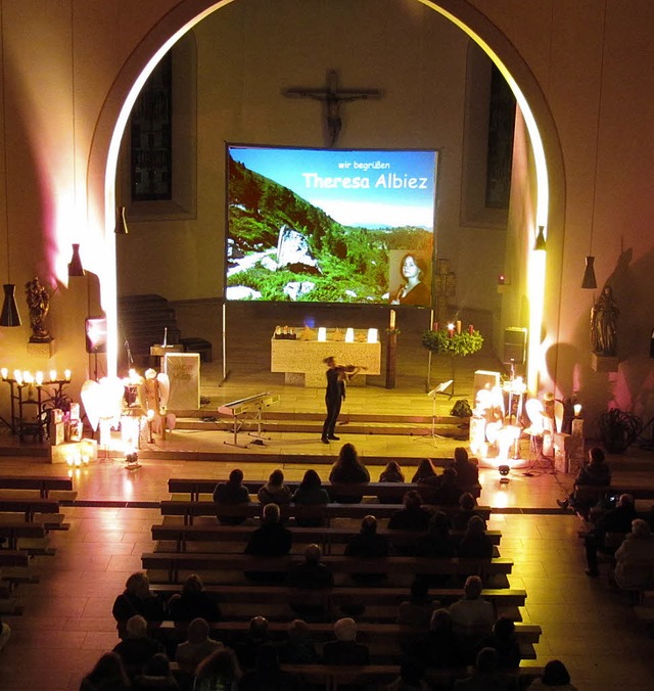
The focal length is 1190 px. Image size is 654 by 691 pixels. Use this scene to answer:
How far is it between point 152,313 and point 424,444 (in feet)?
21.9

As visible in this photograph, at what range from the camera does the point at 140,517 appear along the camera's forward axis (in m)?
12.9

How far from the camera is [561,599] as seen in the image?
11055mm

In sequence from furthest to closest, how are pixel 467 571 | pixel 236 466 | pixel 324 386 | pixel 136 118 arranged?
pixel 136 118 > pixel 324 386 > pixel 236 466 > pixel 467 571

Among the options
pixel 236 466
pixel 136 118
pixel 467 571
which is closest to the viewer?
pixel 467 571

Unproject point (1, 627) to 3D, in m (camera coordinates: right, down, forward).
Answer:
(-2.62, 2.27, 9.57)

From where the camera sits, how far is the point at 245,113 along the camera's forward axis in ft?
72.5

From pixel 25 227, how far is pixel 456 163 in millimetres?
9516

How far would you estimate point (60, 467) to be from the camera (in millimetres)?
14320

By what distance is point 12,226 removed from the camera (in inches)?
594

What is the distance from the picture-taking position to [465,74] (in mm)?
21562

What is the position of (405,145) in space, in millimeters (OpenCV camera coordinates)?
(1451, -3707, 22062)

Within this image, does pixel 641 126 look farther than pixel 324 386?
No

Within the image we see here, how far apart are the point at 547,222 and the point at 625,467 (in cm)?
326

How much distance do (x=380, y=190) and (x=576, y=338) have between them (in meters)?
4.40

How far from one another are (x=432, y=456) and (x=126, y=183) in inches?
365

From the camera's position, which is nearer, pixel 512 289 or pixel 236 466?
pixel 236 466

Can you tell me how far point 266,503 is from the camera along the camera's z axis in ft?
37.6

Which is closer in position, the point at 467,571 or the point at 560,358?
the point at 467,571

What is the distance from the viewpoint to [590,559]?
11.6 m

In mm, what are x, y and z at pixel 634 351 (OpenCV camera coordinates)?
(3965, 73, 15352)

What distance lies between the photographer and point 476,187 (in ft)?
72.0

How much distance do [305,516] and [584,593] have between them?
9.00 ft
